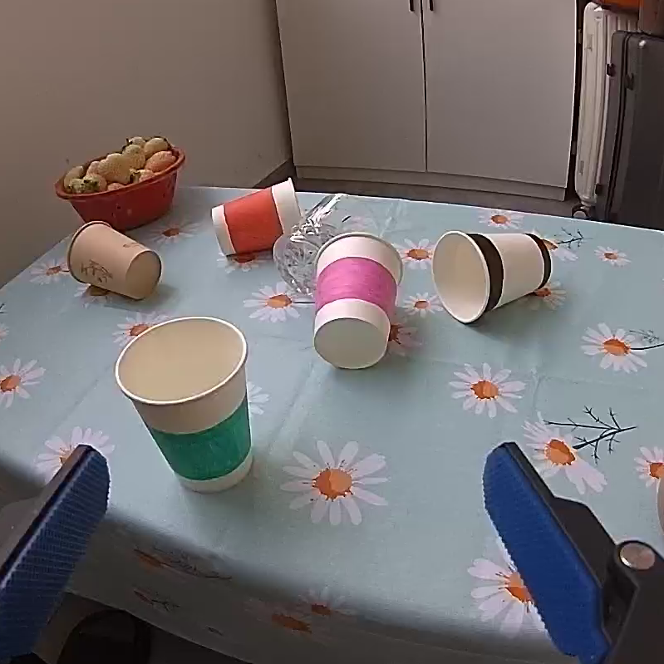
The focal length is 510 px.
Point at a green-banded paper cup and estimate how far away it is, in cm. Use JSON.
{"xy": [191, 402], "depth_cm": 25.1}
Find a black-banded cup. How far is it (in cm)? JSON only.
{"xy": [490, 273], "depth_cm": 37.7}
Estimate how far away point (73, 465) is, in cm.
10.0
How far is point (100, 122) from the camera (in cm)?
101.6
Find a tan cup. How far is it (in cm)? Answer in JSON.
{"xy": [114, 261], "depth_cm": 48.3}
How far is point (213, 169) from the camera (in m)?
1.468
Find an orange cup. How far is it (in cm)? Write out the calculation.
Pixel: (255, 218)
Opposite edges: (216, 235), (300, 209)
Size in pixels = sqrt((300 - 216)**2 + (235 - 209)**2) = 88 px
Actual size ~ 9.3 cm
Depth = focal length * actual size / size in pixels = 510 * 9.3 / 88 = 53.9 cm
